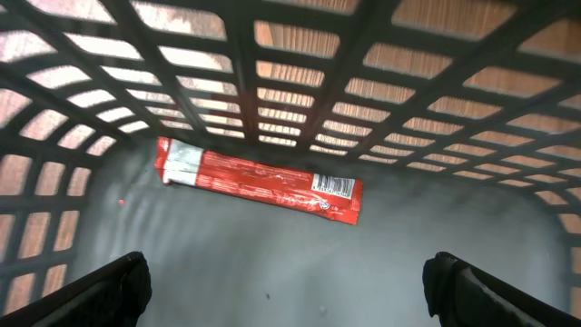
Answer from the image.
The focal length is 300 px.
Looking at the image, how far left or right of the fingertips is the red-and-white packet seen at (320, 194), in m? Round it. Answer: Roughly 0.02 meters to the right for the red-and-white packet seen at (320, 194).
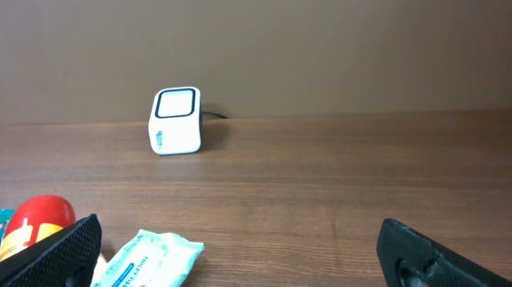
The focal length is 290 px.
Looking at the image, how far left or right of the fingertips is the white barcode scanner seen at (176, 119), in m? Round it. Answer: Roughly 0.11 meters to the left for the white barcode scanner seen at (176, 119).
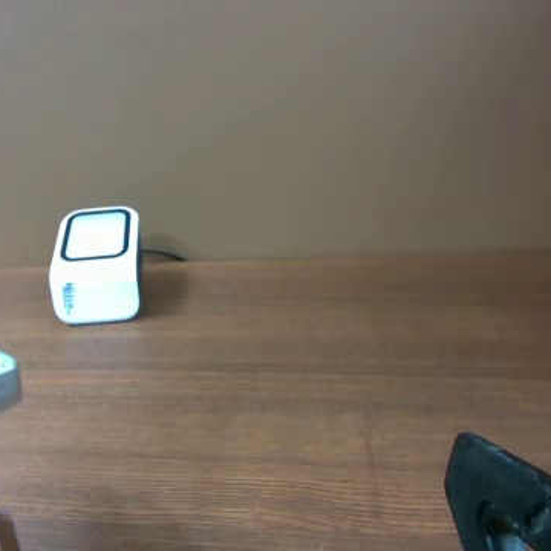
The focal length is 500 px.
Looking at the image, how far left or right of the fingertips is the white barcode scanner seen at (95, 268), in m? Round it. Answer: Roughly 0.12 meters to the left for the white barcode scanner seen at (95, 268).
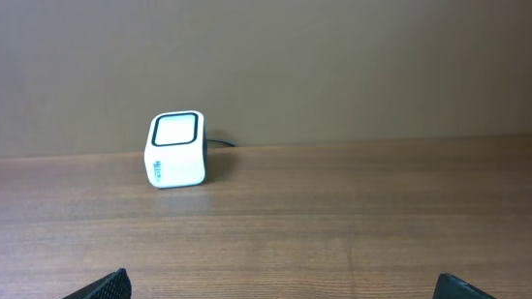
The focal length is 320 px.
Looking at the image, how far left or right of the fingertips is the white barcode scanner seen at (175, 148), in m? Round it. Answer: Roughly 0.17 meters to the left for the white barcode scanner seen at (175, 148).
